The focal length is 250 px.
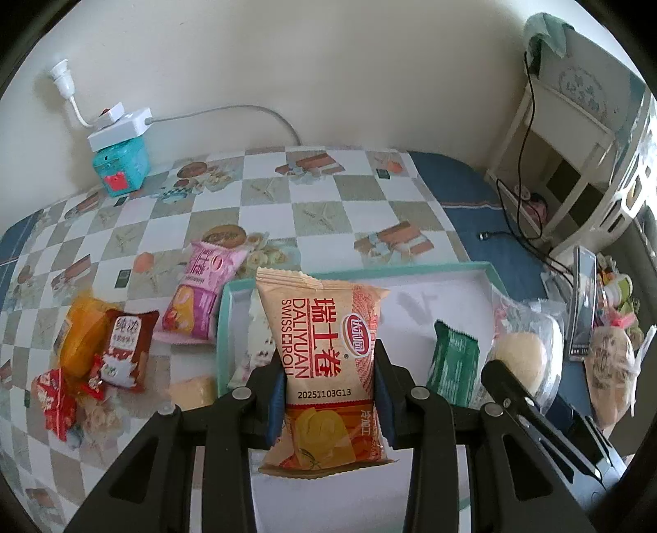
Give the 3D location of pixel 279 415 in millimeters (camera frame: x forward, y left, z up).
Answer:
(82, 17, -49)

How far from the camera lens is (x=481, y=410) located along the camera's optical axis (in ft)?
0.213

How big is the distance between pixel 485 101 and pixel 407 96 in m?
0.192

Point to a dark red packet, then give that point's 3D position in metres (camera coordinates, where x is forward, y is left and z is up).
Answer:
(125, 353), at (0.162, 0.177, -0.063)

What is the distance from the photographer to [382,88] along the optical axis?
331 millimetres

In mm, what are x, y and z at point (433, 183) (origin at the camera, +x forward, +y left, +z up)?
(387, -185, 170)

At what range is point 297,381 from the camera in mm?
95

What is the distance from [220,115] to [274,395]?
1.374ft

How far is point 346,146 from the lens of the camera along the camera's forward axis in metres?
0.398

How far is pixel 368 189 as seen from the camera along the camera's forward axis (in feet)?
1.142

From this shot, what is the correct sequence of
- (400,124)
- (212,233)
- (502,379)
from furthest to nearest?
(400,124) > (212,233) > (502,379)

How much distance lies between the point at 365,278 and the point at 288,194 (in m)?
0.165

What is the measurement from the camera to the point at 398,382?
3.41 inches

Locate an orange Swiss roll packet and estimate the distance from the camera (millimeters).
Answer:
[325,361], 98 millimeters

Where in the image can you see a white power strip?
[122, 130]

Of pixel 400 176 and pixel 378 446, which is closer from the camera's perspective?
pixel 378 446

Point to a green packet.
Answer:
(452, 365)

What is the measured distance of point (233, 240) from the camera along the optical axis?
27.1 cm

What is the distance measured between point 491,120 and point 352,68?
336mm

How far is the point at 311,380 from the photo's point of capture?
0.095 m

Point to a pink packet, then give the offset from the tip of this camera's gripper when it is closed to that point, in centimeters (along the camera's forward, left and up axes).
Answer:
(201, 295), offset (6.1, 10.4, 2.3)

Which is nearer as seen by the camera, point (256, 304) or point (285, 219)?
point (256, 304)
